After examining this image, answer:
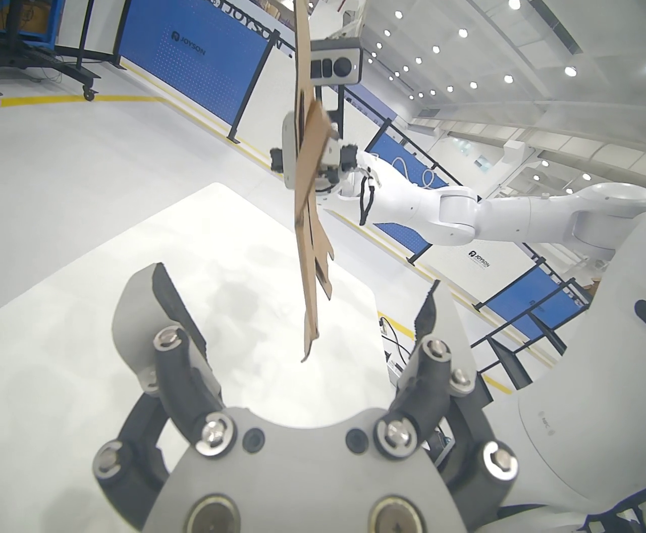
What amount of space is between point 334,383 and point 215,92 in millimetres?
3306

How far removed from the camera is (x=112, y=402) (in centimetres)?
23.3

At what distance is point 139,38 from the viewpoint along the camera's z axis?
239.9cm

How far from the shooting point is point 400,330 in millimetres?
1982

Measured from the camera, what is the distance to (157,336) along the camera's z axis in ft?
0.243

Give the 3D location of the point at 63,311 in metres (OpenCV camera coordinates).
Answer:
(-0.280, 0.047, 0.259)

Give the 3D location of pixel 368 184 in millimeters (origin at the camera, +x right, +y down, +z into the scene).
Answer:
(83, -121, 337)

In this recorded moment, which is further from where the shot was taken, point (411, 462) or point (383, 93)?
point (383, 93)

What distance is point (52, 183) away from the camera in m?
1.065

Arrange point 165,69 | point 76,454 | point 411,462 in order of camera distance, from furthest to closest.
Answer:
point 165,69, point 76,454, point 411,462

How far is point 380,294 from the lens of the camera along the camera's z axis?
7.453ft

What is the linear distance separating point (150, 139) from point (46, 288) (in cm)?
212.7

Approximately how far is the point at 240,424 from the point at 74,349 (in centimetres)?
29.9

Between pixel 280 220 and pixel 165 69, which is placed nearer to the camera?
pixel 280 220

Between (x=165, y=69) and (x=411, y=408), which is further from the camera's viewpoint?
(x=165, y=69)

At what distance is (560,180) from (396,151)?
12.349ft

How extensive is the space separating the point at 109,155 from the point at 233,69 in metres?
1.827

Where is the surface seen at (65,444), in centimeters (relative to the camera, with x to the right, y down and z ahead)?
(-21.4, 15.3, 18.8)

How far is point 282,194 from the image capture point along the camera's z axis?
257.7 cm

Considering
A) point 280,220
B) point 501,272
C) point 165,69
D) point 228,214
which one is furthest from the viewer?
point 501,272

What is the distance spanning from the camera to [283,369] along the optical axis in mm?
390

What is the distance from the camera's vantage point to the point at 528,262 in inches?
120.05

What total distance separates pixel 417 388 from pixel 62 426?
0.304 meters
